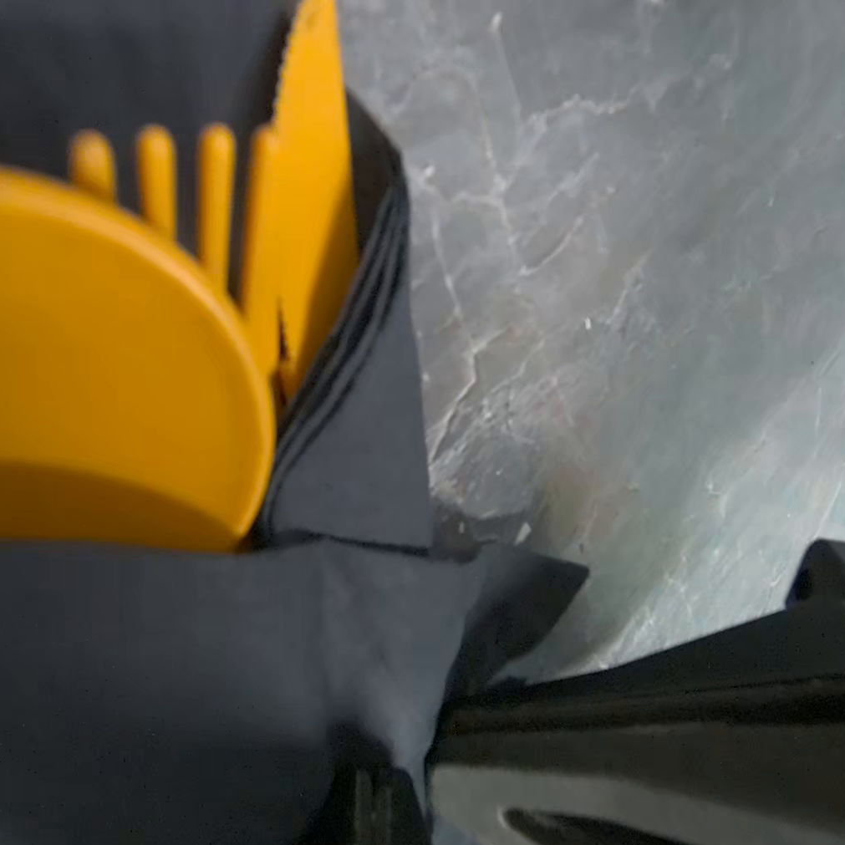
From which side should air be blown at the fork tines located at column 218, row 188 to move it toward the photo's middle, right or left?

Left.

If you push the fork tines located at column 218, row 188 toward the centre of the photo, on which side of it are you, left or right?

Left.

